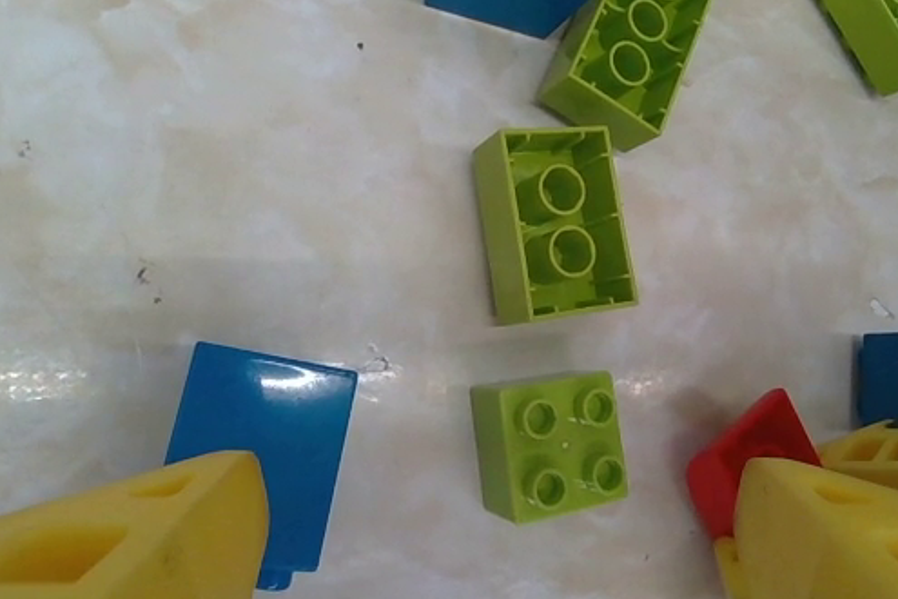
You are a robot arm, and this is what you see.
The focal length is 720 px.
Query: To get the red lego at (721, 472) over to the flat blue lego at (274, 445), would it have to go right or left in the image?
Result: left
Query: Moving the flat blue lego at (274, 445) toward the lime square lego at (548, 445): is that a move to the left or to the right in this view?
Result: right
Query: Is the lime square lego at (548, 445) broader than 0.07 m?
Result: no
